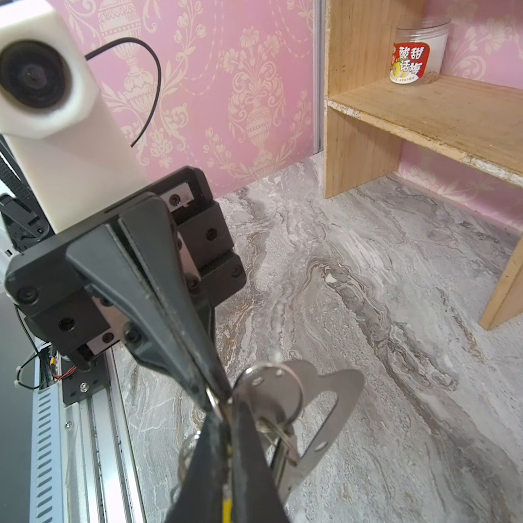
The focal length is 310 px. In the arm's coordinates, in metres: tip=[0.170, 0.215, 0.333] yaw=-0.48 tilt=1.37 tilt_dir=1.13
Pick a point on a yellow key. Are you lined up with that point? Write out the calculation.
Yellow key: pixel (226, 506)
Where the gripper would land, going straight down: (222, 421)
Gap right in the picture ≈ 0.004 m
Gap up in the picture ≈ -0.026 m
Picture right, in the arm's axes = (cos(yaw), sin(yaw)) = (cos(-0.48), sin(-0.48)) = (0.887, -0.462)
Picture up, in the arm's axes = (-sin(yaw), cos(yaw)) = (0.462, 0.887)
Move = gap right * picture right + gap up * picture up = 0.004 * (0.887, -0.462) + (-0.026) * (0.462, 0.887) = (-0.008, -0.025) m
Goal = tip + move = (0.170, 0.215) + (-0.008, -0.025) = (0.162, 0.190) m
Distance to move = sqrt((-0.008)^2 + (-0.025)^2) = 0.026 m
Lined up (within 0.02 m)? 0.026 >= 0.02, so no
